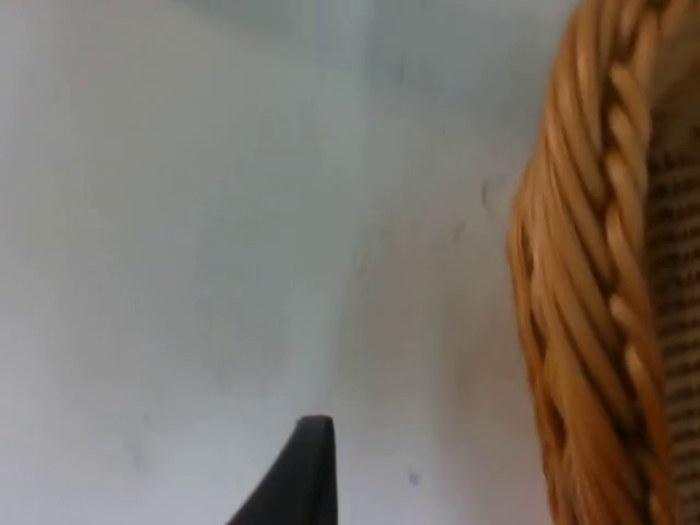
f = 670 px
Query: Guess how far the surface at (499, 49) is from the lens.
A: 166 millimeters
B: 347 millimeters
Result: A: 166 millimeters
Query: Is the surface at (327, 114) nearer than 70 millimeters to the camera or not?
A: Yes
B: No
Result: B: No
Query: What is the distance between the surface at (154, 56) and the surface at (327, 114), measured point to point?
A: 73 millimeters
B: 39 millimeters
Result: B: 39 millimeters
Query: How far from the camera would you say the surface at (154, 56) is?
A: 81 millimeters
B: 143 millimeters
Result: B: 143 millimeters
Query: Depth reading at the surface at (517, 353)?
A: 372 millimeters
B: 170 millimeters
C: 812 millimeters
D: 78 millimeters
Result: B: 170 millimeters
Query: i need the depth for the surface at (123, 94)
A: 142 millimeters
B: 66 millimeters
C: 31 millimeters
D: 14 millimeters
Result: A: 142 millimeters
